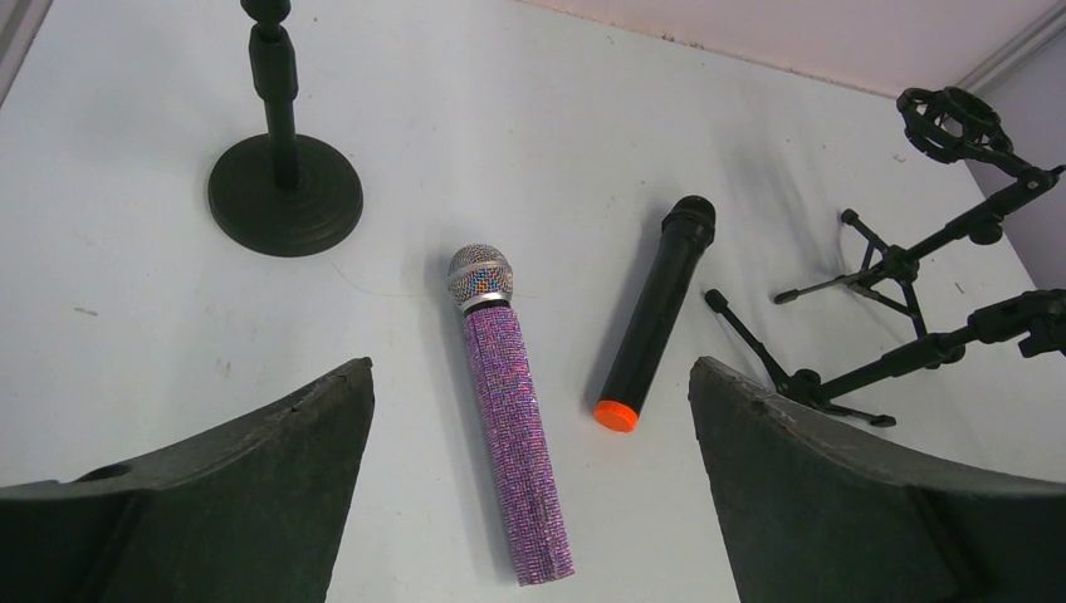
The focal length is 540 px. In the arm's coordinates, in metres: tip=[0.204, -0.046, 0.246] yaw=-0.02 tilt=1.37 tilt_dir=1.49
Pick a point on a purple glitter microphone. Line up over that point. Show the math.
Purple glitter microphone: pixel (479, 270)
Going straight down, the gripper lands at: (423, 500)
Gap right in the image ≈ 0.020 m
Gap up in the image ≈ 0.153 m
Image right, in the arm's axes = (cos(yaw), sin(yaw)) = (cos(-0.02), sin(-0.02)) = (1.000, -0.020)
Image up, in the arm's axes = (-sin(yaw), cos(yaw)) = (0.020, 1.000)
Move = gap right * image right + gap up * image up = 0.020 * (1.000, -0.020) + 0.153 * (0.020, 1.000) = (0.023, 0.153) m
Target = tip + move = (0.204, -0.046) + (0.023, 0.153) = (0.227, 0.107) m
Distance to move = sqrt(0.023^2 + 0.153^2) = 0.155 m
Already lined up (within 0.02 m)? 0.155 >= 0.02, so no
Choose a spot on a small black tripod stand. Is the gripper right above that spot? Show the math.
Small black tripod stand: pixel (1031, 314)
Going straight down, the gripper lands at: (423, 500)
Gap right in the image ≈ 0.313 m
Gap up in the image ≈ 0.086 m
Image right, in the arm's axes = (cos(yaw), sin(yaw)) = (cos(-0.02), sin(-0.02)) = (1.000, -0.020)
Image up, in the arm's axes = (-sin(yaw), cos(yaw)) = (0.020, 1.000)
Move = gap right * image right + gap up * image up = 0.313 * (1.000, -0.020) + 0.086 * (0.020, 1.000) = (0.315, 0.080) m
Target = tip + move = (0.204, -0.046) + (0.315, 0.080) = (0.519, 0.034) m
Distance to move = sqrt(0.315^2 + 0.080^2) = 0.325 m
Lined up (within 0.02 m)? 0.325 >= 0.02, so no
